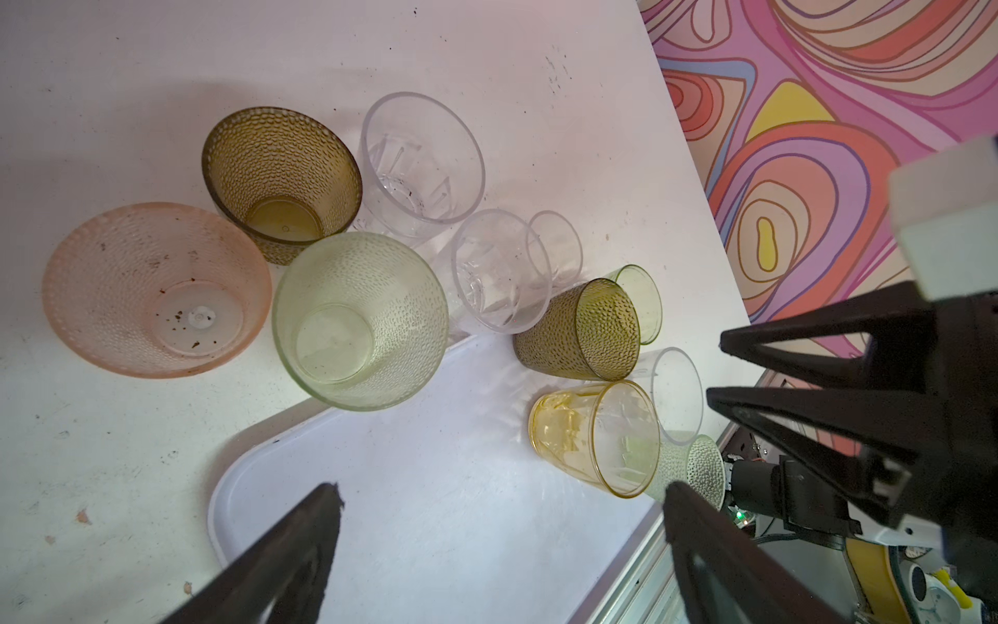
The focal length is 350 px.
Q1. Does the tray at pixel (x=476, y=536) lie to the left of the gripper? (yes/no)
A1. yes

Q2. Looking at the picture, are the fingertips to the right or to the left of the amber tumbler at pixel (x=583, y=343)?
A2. left

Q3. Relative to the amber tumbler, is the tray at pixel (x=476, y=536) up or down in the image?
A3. down

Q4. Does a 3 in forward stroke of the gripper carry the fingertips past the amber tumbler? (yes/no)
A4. no

